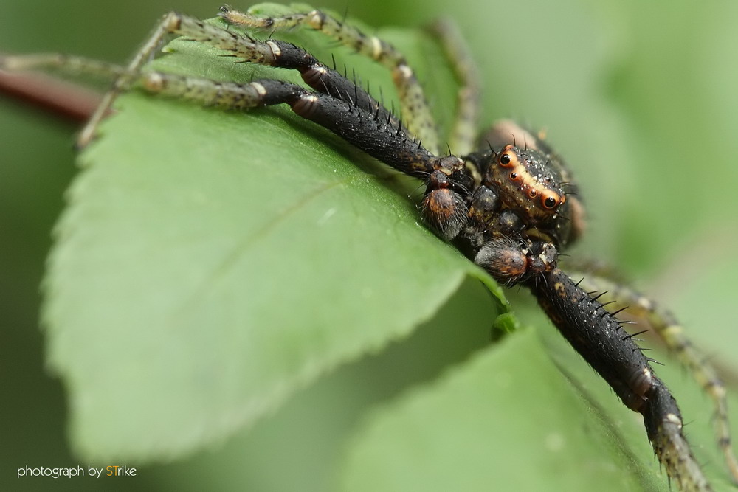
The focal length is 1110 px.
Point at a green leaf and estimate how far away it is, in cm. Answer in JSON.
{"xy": [229, 265], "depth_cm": 2.7}
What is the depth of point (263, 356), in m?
0.03
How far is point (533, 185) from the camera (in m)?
0.04
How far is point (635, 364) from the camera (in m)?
0.03
